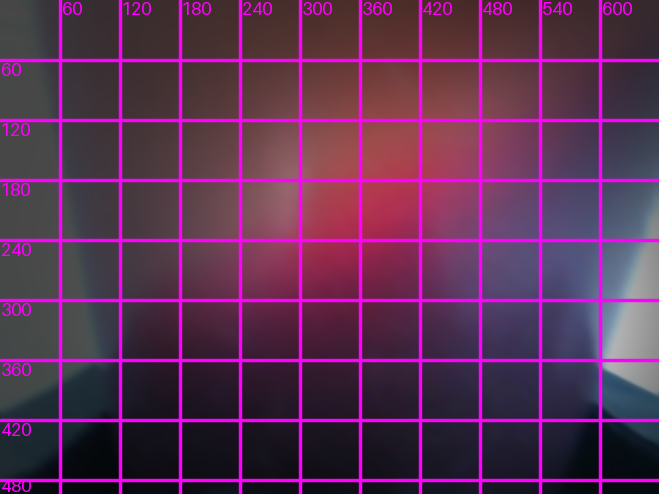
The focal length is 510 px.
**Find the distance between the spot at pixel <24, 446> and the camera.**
6.2 cm.

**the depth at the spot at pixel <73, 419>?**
6.9 cm.

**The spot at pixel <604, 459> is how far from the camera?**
7.2 cm.

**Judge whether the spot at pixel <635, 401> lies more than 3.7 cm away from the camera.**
Yes.

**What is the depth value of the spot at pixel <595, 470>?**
7.4 cm.

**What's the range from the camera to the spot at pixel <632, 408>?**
7.4 cm.

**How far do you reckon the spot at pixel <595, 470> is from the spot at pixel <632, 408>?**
1.1 cm.

